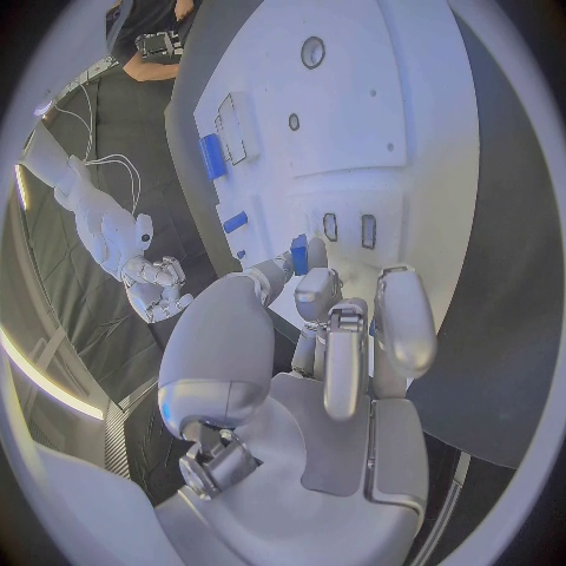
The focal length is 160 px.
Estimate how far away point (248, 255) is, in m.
0.295
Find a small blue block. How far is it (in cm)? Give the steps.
Pixel: (211, 150)
Endpoints: (207, 136), (218, 177)
Apparent size = sqrt((218 - 207)^2 + (177 - 136)^2) = 42 px
Physical size ≈ 5.9 cm
Depth = focal length * physical size / apparent size = 160 * 5.9 / 42 = 22.5 cm
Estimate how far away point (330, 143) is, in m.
0.103
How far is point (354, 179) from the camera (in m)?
0.111
